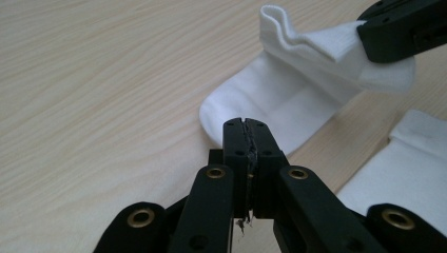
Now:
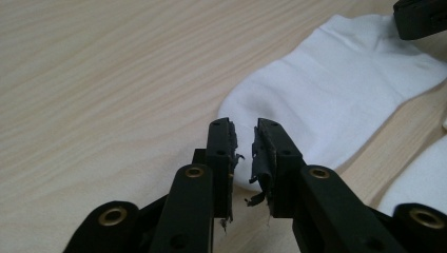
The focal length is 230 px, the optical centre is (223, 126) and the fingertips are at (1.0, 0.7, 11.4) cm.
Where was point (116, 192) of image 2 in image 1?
[113, 205]
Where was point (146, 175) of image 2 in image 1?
[137, 190]
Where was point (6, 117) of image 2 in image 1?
[22, 145]
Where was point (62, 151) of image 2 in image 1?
[68, 172]
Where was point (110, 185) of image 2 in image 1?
[108, 199]
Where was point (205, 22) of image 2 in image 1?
[188, 55]
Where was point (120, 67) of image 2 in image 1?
[116, 98]
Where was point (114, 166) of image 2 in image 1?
[111, 183]
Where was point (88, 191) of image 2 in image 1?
[90, 205]
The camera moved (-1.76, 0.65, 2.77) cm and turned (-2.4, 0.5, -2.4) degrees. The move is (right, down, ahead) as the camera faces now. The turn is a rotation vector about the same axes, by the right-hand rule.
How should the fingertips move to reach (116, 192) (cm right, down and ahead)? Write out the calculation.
Same point in image 1: (113, 205)
Lens distortion: small
Corrected for the turn = (113, 205) rotated by (2.4, -0.5, 2.4) degrees = (109, 190)
Disparity in x = 109 − 116 = -7 px, too small to triangulate
Depth ≈ 11.9 cm
Right of the camera = (x − centre x) × depth ÷ focal length = (116 − 223) × 11.9 ÷ 230 = -5.5 cm
Down from the camera = (y − centre y) × depth ÷ focal length = (192 − 126) × 11.9 ÷ 230 = 3.4 cm
From the fingertips = (right, down, depth) − fingertips = (-5.5, 3.4, 11.9) − (1.0, 0.7, 11.4) = (-6.5, 2.7, 0.5) cm
Is that point where the fingertips would close? no
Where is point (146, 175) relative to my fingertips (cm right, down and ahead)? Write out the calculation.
Same point in image 1: (137, 190)
Lens distortion: small
Corrected for the turn = (137, 190) rotated by (2.4, -0.5, 2.4) degrees = (133, 176)
Disparity in x = 133 − 146 = -13 px
Pixels from centre = 133 − 223 = -90 px
Depth = (focal length × move right − pixels from centre × move ahead) ÷ disparity = (230 × (-1.76) − (-90) × 2.77) ÷ (-13) = (-404.8 − (-249.3)) ÷ (-13) = -155.5 ÷ (-13) = 12.0 cm
Right of the camera = (x − centre x) × depth ÷ focal length = (146 − 223) × 12.0 ÷ 230 = -4.0 cm
Down from the camera = (y − centre y) × depth ÷ focal length = (175 − 126) × 12.0 ÷ 230 = 2.6 cm
From the fingertips = (right, down, depth) − fingertips = (-4.0, 2.6, 12.0) − (1.0, 0.7, 11.4) = (-5.0, 1.9, 0.6) cm
Is that point where the fingertips would close? no
